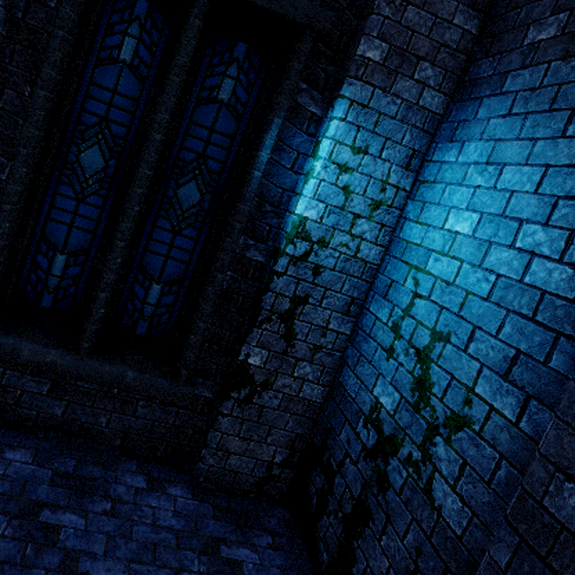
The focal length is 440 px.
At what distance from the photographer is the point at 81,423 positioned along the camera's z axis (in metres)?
4.37

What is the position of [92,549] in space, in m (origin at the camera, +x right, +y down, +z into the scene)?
(-1.49, 1.95, 3.42)

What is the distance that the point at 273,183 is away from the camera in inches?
164

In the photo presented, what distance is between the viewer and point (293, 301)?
14.0ft

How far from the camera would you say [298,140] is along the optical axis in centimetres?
412

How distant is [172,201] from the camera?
4.31 metres

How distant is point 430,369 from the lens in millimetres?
3605

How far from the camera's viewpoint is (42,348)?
3.93 meters

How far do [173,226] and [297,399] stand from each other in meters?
2.12

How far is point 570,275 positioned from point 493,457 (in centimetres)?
115

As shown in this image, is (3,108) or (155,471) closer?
(3,108)

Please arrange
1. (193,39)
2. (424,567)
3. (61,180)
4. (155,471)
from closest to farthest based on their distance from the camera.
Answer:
(424,567) → (193,39) → (61,180) → (155,471)

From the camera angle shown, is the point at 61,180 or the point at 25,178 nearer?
the point at 25,178

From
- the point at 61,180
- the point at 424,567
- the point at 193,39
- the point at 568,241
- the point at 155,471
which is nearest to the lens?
the point at 568,241

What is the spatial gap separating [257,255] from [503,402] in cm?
232

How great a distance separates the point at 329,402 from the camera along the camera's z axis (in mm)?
4801

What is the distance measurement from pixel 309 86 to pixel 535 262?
93.3 inches

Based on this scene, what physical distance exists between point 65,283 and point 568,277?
4.11 m

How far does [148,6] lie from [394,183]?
2825mm

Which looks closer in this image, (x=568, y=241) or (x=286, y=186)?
(x=568, y=241)

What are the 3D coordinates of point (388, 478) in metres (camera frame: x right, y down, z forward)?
(0.73, 1.42, 3.71)

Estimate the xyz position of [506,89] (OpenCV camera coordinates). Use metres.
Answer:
(1.72, -1.60, 3.64)

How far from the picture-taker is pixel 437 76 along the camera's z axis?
13.2 ft
